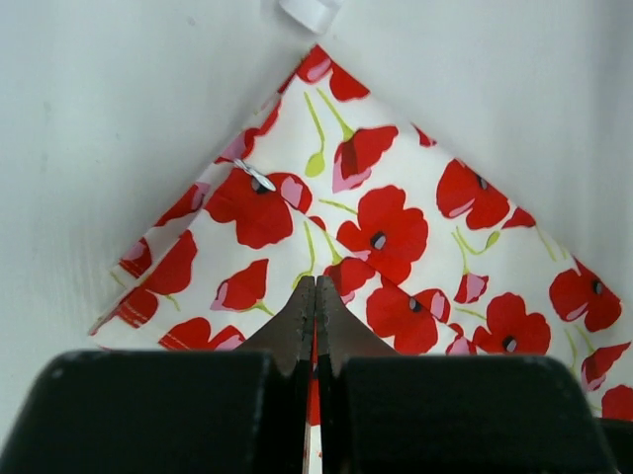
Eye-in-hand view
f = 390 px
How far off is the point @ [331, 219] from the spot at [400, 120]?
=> The point @ [331, 219] lies at a distance from the spot at [400, 120] of about 7.6 cm.
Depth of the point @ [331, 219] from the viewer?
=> By my estimate, the point @ [331, 219] is 23.0 cm from the camera.
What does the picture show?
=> A dark gripper is over a white fabric item with a red poppy print and a zipper, lying on a pale surface.
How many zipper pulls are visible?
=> There is one zipper pull visible.
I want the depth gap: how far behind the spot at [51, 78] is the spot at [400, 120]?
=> The spot at [400, 120] is more remote from the camera than the spot at [51, 78] by 4.4 cm.
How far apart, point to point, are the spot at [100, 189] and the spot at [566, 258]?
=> The estimated distance from the spot at [566, 258] to the spot at [100, 189] is 30.2 cm.
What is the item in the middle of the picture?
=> A floral fabric zip pouch
